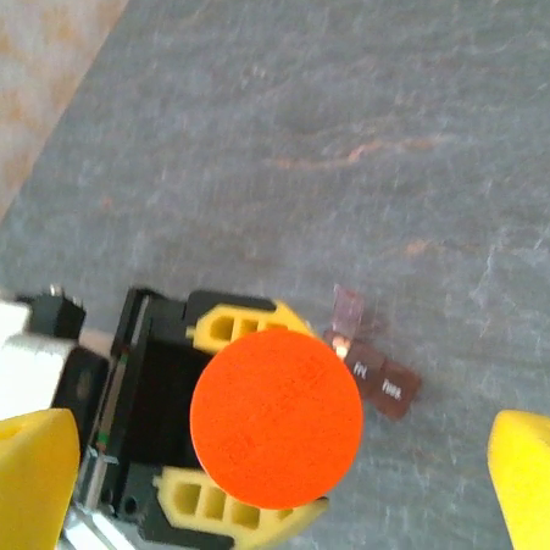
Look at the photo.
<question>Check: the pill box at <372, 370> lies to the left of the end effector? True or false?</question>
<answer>false</answer>
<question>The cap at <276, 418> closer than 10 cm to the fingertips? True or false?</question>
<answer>true</answer>
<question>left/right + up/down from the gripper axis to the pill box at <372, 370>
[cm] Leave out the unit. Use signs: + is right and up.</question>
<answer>(6.9, -17.2)</answer>
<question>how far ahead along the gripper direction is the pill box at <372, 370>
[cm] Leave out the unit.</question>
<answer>22.6</answer>
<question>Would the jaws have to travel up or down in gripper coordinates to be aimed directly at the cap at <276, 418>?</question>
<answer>down</answer>
